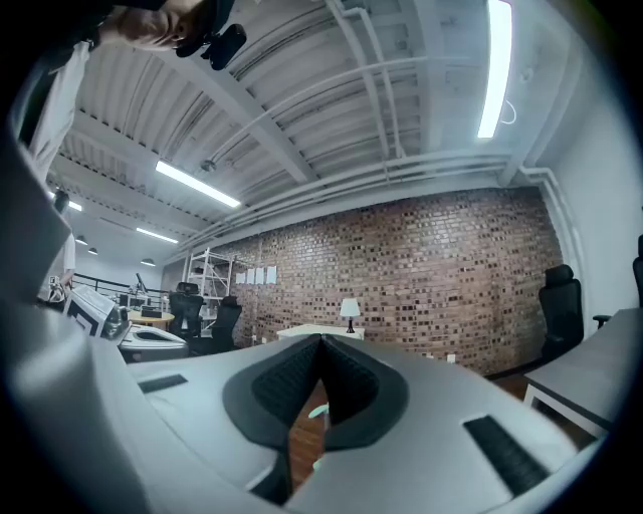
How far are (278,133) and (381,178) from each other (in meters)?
1.246

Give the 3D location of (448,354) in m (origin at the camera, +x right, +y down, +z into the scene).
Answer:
(1.354, 1.026, 1.152)

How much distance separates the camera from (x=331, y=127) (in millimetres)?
1380

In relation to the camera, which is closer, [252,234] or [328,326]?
[328,326]

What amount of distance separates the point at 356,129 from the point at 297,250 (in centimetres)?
177.3

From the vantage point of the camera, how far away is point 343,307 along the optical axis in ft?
4.958

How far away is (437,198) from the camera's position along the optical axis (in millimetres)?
1560

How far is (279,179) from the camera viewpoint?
2.182 metres

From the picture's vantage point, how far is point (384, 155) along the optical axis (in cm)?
142.8

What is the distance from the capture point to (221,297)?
2.658 m

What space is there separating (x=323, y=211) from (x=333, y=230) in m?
0.366

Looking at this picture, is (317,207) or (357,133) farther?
(317,207)

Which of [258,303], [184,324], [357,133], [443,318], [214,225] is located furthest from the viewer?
[214,225]

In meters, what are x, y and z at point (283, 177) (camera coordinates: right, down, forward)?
(-0.551, -1.230, 2.136)

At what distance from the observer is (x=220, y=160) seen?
1689 millimetres

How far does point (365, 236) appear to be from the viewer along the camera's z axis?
188.2 cm

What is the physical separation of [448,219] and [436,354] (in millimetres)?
1531
